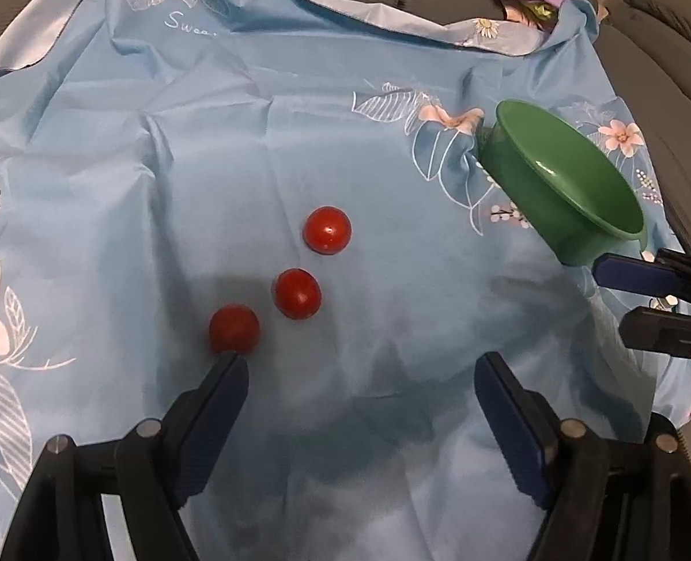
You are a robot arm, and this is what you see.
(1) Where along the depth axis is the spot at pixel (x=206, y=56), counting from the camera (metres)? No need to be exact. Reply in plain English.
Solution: The spot at pixel (x=206, y=56) is at a depth of 0.29 m.
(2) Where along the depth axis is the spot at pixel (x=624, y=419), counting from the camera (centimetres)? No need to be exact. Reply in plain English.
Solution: The estimated depth of the spot at pixel (x=624, y=419) from the camera is 21 cm.
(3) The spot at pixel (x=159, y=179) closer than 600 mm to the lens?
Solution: Yes
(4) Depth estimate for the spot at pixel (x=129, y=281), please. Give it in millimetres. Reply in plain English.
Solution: Relative to the camera, the spot at pixel (x=129, y=281) sits at a depth of 175 mm.
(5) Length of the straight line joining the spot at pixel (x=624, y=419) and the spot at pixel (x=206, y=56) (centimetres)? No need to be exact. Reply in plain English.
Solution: The distance of the spot at pixel (x=624, y=419) from the spot at pixel (x=206, y=56) is about 53 cm.
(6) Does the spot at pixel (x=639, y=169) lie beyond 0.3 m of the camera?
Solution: Yes
